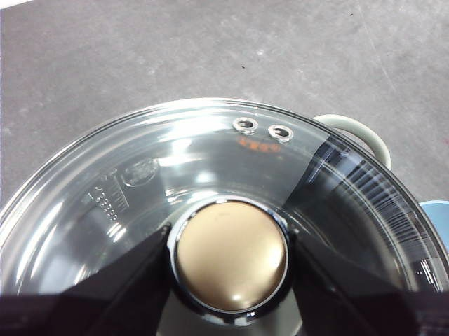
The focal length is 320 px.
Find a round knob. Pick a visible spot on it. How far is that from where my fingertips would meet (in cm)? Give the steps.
Where the fingertips would meet: pixel (229, 232), depth ≈ 13.3 cm
Round knob: pixel (231, 264), depth ≈ 10.5 cm
Forward = object depth − fingertip depth = 10.5 − 13.3 = -2.8 cm
Right of the fingertips ≈ 0.1 cm
Down from the fingertips ≈ 0.5 cm
Straight-line distance = √(forward² + right² + down²) = √((-2.8)² + 0.1² + 0.5²) = 2.8 cm
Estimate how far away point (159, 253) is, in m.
0.104
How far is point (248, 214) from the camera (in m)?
0.115
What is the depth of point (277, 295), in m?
0.103
